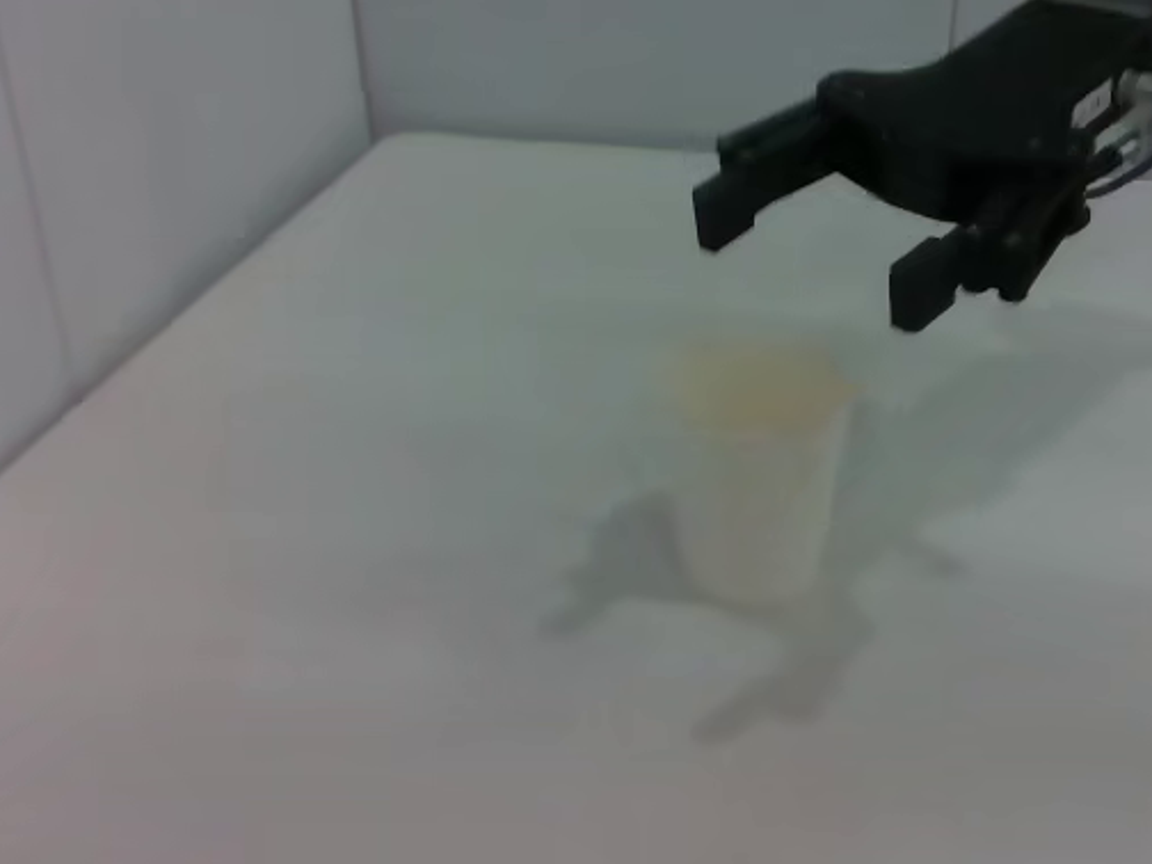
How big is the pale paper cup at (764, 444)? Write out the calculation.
Actual size ≈ 9.6 cm
Opposite edges: (764, 341), (764, 606)
Size in the image = 606 − 341 = 265 px
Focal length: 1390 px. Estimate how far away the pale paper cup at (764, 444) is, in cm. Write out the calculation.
Depth = focal length × actual size ÷ size in the image = 1390 × 9.6 ÷ 265 = 50.4 cm
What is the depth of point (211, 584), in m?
0.51
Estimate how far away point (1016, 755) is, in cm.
44.1
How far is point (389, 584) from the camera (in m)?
0.51
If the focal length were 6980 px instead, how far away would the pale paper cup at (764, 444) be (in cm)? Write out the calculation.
Depth = focal length × actual size ÷ size in the image = 6980 × 9.6 ÷ 265 = 252.9 cm
